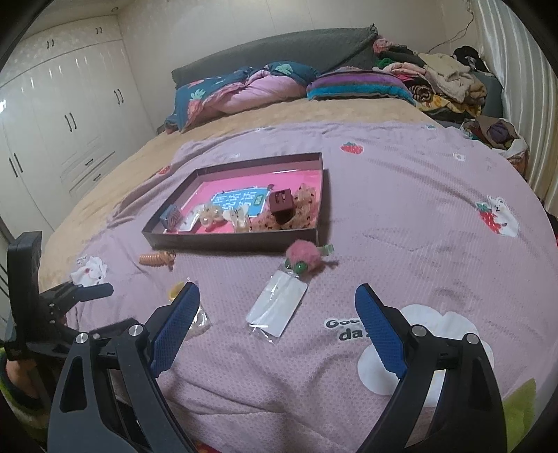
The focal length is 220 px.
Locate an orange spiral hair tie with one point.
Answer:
[153, 259]

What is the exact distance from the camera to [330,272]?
0.238 m

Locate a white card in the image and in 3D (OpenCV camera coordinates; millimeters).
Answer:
[289,282], at (14, 59, 234)

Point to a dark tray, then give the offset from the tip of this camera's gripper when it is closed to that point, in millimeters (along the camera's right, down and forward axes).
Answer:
(236, 240), offset (-54, -22, 152)

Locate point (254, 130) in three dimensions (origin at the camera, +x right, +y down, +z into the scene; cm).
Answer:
(-8.2, -35.8, 71.5)

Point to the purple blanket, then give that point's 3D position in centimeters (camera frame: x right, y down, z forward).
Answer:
[401,216], at (18.0, -1.8, 27.3)

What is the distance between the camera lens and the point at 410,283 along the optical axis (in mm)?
197

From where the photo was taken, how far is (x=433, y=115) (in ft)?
3.569

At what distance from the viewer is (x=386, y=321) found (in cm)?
7.7

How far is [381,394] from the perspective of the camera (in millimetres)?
127

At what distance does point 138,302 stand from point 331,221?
0.315 m

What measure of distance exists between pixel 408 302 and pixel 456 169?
0.341m

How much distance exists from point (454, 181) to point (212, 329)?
458 mm

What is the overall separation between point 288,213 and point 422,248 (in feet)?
0.605

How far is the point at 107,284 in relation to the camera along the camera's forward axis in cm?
21.1

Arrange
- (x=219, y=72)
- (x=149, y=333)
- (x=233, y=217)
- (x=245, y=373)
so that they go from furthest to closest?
(x=219, y=72), (x=233, y=217), (x=245, y=373), (x=149, y=333)

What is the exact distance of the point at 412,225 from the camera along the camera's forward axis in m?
0.255

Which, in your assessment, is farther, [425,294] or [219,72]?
[219,72]

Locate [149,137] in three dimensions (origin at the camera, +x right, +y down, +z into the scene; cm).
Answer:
(-176.3, -125.7, 237.5)

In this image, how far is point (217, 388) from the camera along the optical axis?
0.533 ft

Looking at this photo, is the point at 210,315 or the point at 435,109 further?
the point at 435,109
